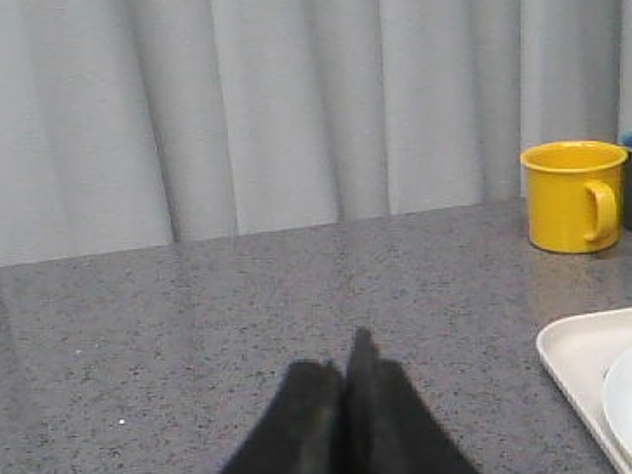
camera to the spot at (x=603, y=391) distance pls 0.424 m.
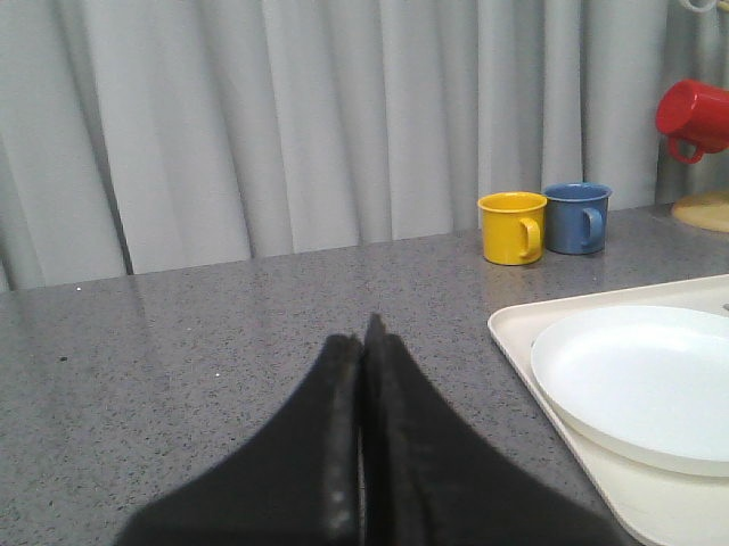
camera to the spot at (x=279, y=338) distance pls 0.536 m.
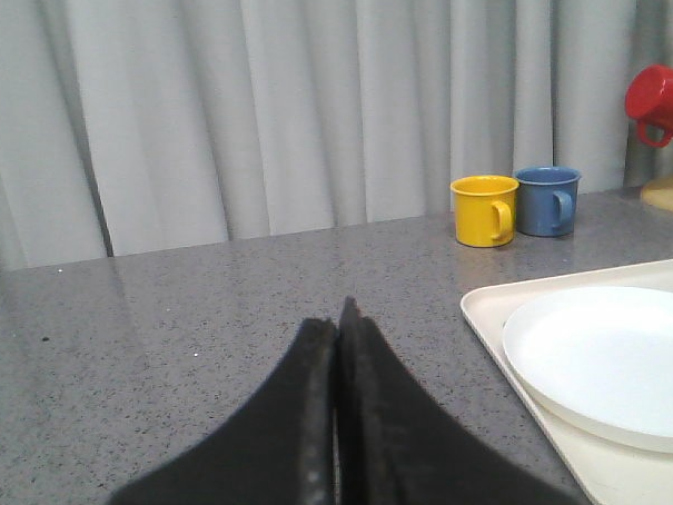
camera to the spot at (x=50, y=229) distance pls 0.717 m.
